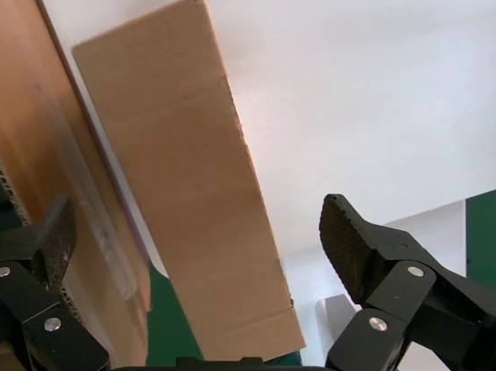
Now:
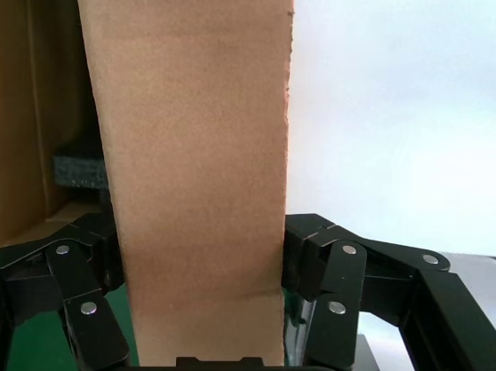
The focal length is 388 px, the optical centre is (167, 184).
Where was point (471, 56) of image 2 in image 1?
[305, 16]
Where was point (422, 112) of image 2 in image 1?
[281, 95]
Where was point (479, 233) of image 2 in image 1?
[395, 193]
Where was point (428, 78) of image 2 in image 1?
[270, 58]
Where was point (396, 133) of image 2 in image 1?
[263, 128]
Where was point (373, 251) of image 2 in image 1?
on the gripper
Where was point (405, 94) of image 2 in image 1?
[254, 84]
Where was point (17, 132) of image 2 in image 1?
out of view
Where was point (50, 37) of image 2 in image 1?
out of view
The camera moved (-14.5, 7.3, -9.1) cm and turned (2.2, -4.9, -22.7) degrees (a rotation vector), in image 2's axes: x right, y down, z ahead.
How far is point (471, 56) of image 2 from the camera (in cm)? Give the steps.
In image 1: (305, 16)
Lens distortion: small
Without the rotation = (305, 16) rotated by (-2.2, 4.9, 22.7) degrees = (394, 101)
Disparity in x = 394 - 471 = -77 px
Pixels from centre = 394 - 167 = 227 px
Depth = (focal length * move right - pixels from centre * move ahead) / disparity = (388 * (-14.5) - 227 * (-9.1)) / (-77) = (-5626 - (-2065.7)) / (-77) = -3560.3 / (-77) = 46.2 cm
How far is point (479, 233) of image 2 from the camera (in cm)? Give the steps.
In image 1: (395, 193)
Lens distortion: small
Without the rotation = (395, 193) rotated by (-2.2, 4.9, 22.7) degrees = (417, 308)
Disparity in y = 308 - 233 = 75 px
Pixels from centre = 308 - 184 = 124 px
Depth = (focal length * move down - pixels from centre * move ahead) / disparity = (388 * 7.3 - 124 * (-9.1)) / 75 = (2832.4 - (-1128.4)) / 75 = 3960.8 / 75 = 52.8 cm
